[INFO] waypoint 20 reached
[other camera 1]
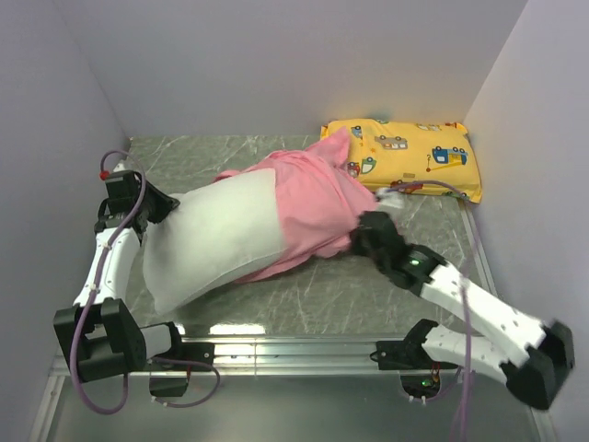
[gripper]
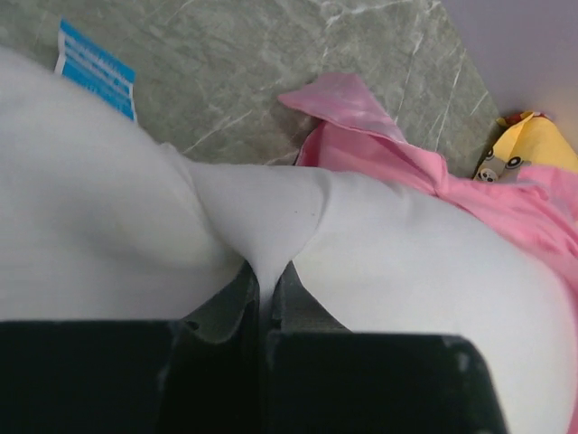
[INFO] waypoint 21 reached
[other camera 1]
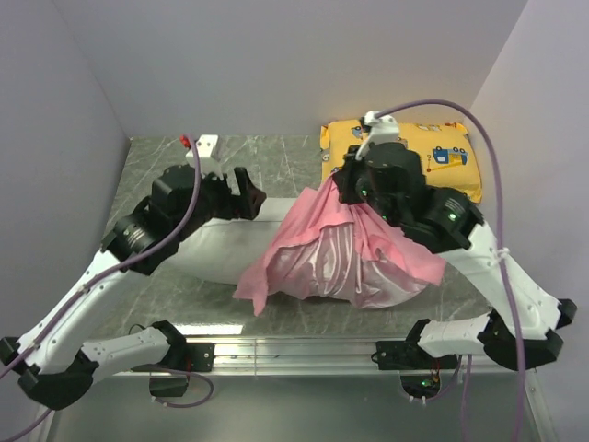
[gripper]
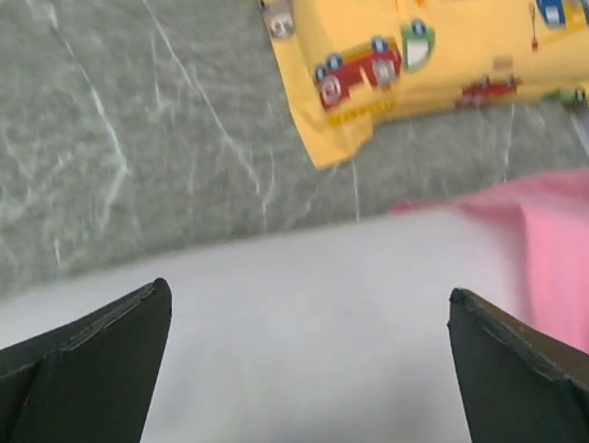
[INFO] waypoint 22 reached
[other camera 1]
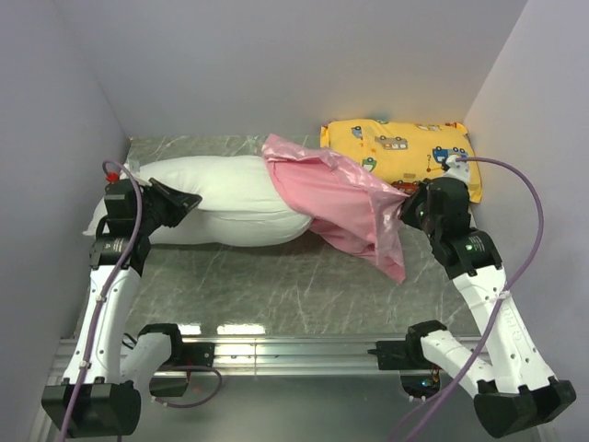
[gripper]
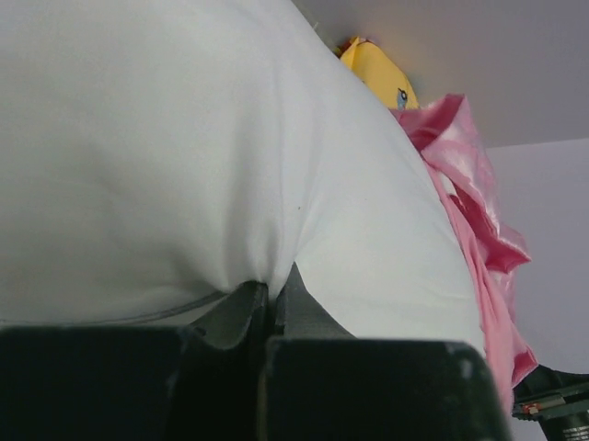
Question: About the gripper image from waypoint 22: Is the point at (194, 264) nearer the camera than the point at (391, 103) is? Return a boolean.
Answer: true

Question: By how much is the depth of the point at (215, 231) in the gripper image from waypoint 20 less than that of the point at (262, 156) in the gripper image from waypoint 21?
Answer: 41.2 cm

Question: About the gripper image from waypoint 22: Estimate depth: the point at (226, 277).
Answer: about 12.6 cm

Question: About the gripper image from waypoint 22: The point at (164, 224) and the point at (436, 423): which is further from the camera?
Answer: the point at (164, 224)

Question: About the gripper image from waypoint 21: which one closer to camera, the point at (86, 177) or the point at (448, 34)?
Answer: the point at (86, 177)

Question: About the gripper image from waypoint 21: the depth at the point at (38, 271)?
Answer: about 45.6 cm

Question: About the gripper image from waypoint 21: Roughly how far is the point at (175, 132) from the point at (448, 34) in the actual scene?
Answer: about 33.5 cm

